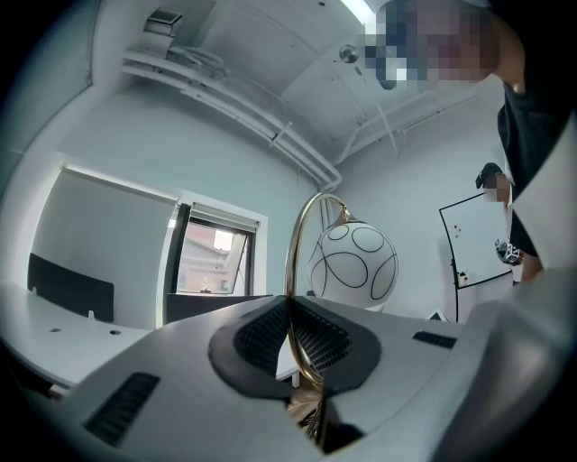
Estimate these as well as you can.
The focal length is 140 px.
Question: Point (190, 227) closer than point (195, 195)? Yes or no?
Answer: No.

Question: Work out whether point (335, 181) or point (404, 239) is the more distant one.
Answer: Point (335, 181).

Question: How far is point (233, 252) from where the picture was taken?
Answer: 1.36 m.

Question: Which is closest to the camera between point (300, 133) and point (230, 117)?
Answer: Point (230, 117).

